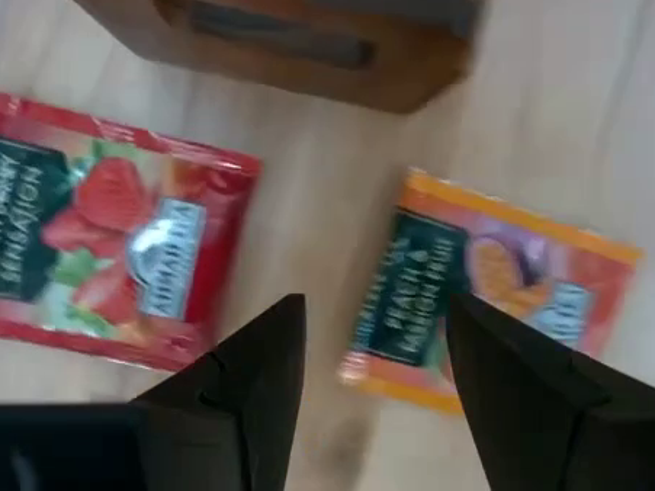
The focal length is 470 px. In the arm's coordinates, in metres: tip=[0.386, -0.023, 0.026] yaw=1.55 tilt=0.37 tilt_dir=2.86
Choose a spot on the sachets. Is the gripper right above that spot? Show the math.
Sachets: at (102, 230)
Spot straight below the gripper: (362, 300)
Error right in the picture ≈ -0.072 m
Error up in the picture ≈ 0.020 m
Picture right, in the arm's axes = (cos(yaw), sin(yaw)) = (cos(1.55), sin(1.55)) = (0.021, 1.000)
Picture up, in the arm's axes = (-sin(yaw), cos(yaw)) = (-1.000, 0.021)
Move = error right × picture right + error up × picture up = -0.072 × (0.021, 1.000) + 0.020 × (-1.000, 0.021) = (-0.022, -0.072) m
Goal = tip + move = (0.386, -0.023) + (-0.022, -0.072) = (0.364, -0.095) m
Distance to move = √((-0.022)² + (-0.072)²) = 0.075 m
Lined up (within 0.02 m)? 0.075 ≥ 0.02, so no
